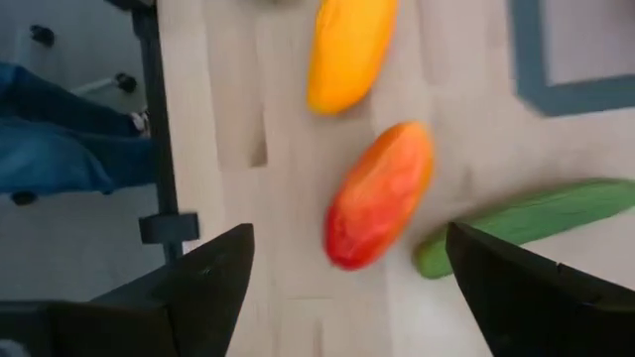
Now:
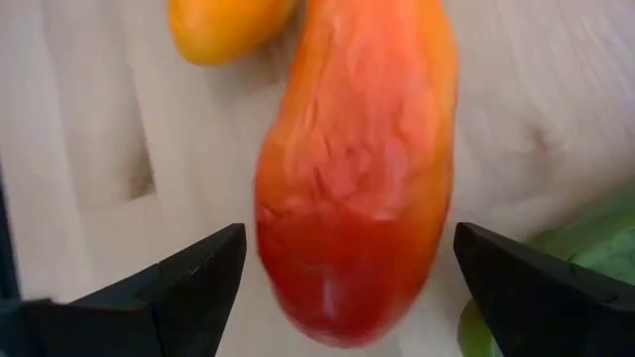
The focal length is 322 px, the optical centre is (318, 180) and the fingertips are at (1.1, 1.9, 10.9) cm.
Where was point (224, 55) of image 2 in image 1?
[331, 112]
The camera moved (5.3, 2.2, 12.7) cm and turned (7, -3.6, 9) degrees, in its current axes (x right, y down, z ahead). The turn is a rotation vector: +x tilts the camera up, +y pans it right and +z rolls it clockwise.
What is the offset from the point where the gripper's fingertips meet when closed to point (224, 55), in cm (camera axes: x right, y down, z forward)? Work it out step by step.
Match in image 1: (331, 112)
Lens distortion: small
Corrected for the turn = (331, 112) rotated by (-7, 3.6, -9) degrees = (343, 149)
Parallax in x = 343 - 224 = 119 px
Pixels from centre = 343 - 318 = 25 px
Depth = (focal length × move right - pixels from centre × move ahead) / parallax = (322 × 5.3 - 25 × 12.7) / 119 = (1706.6 - 317.5) / 119 = 1389.1 / 119 = 11.7 cm
Right of the camera = (x - centre x) × depth / focal length = (224 - 318) × 11.7 / 322 = -3.4 cm
Down from the camera = (y - centre y) × depth / focal length = (55 - 180) × 11.7 / 322 = -4.5 cm
From the fingertips = (right, down, depth) - fingertips = (-3.4, -4.5, 11.7) - (1.1, 1.9, 10.9) = (-4.5, -6.4, 0.8) cm
Between the fingers? no
